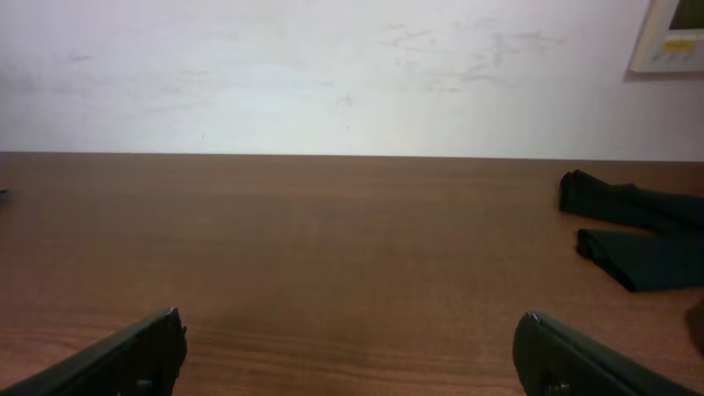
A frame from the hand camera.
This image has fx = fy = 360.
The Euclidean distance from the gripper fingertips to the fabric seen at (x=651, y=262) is forty centimetres.
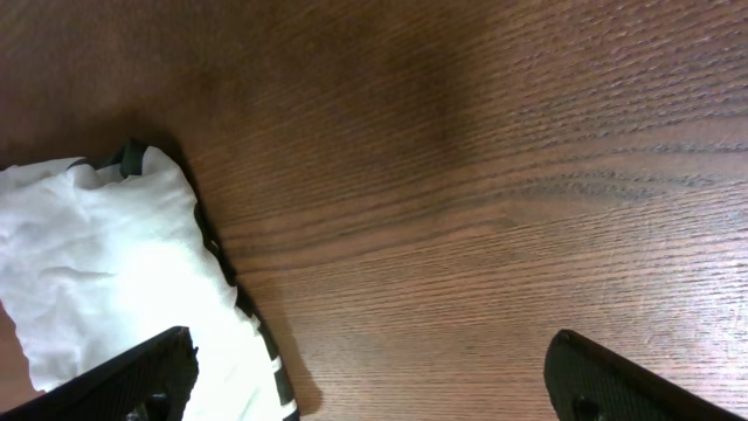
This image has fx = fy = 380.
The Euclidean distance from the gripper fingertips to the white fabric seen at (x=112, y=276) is seventeen centimetres.
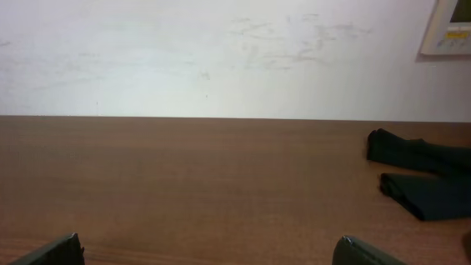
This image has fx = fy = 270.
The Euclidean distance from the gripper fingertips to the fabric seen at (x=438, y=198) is forty centimetres.
